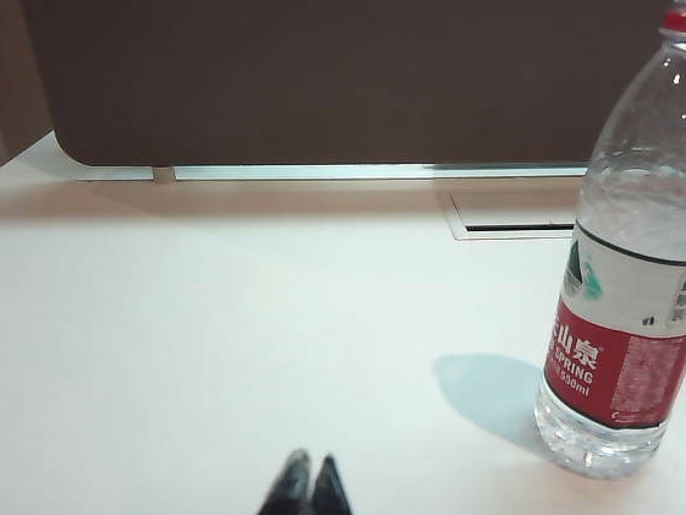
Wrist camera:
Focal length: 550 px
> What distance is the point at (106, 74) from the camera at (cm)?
57.2 centimeters
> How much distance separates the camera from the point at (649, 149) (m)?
0.207 meters
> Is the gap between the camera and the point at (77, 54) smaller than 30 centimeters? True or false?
false
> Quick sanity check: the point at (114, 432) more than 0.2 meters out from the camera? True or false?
true
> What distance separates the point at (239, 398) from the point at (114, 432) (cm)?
6.9 centimeters
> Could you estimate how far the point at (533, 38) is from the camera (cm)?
55.5 centimeters
